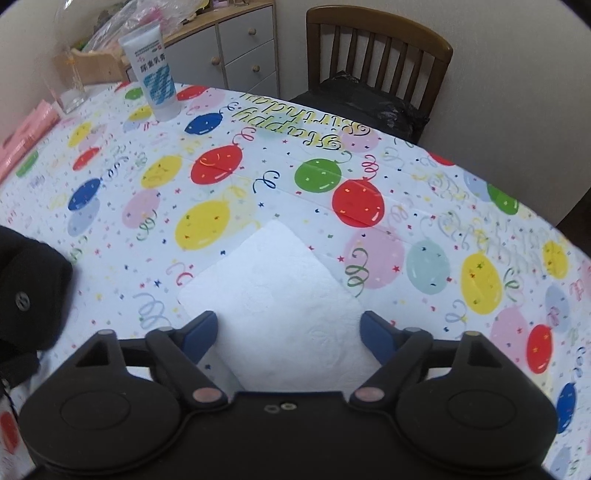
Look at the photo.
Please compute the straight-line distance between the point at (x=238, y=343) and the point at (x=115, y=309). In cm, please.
About 9.8 cm, straight-line.

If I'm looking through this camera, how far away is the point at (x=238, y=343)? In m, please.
Roughly 0.157 m.

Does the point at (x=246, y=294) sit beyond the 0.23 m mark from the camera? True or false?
false

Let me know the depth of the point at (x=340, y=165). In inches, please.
The camera is 8.9 in from the point at (x=340, y=165).

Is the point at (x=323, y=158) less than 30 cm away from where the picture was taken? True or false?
true

